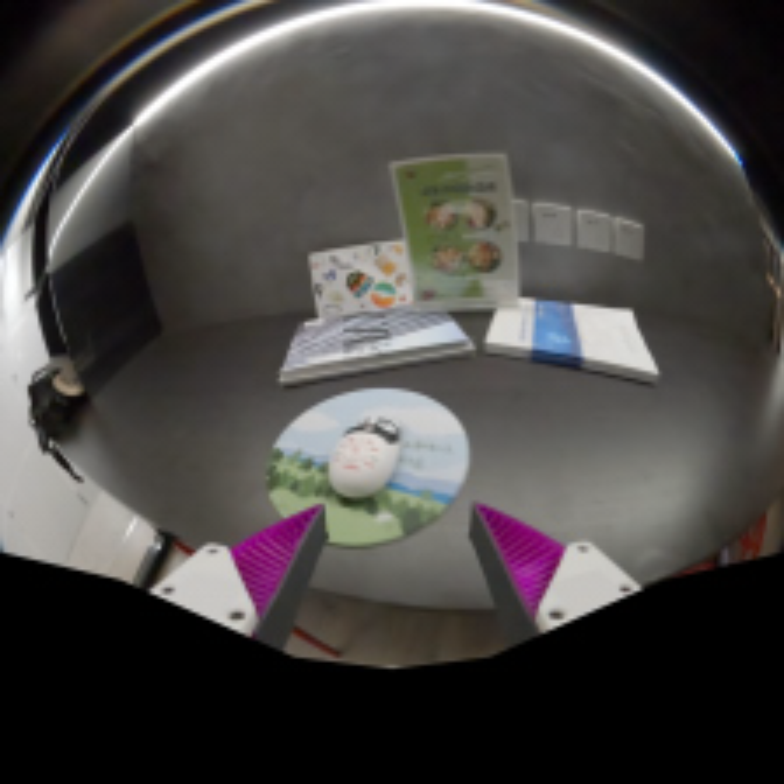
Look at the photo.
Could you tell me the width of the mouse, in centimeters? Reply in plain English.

The true width of the mouse is 6.0cm.

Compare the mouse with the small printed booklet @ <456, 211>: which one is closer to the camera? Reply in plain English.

When the mouse and the small printed booklet @ <456, 211> are compared by distance to the camera, the closer is the mouse.

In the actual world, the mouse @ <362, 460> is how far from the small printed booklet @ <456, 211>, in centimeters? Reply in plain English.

The small printed booklet @ <456, 211> lies at a distance from the mouse @ <362, 460> of about 46.3cm.

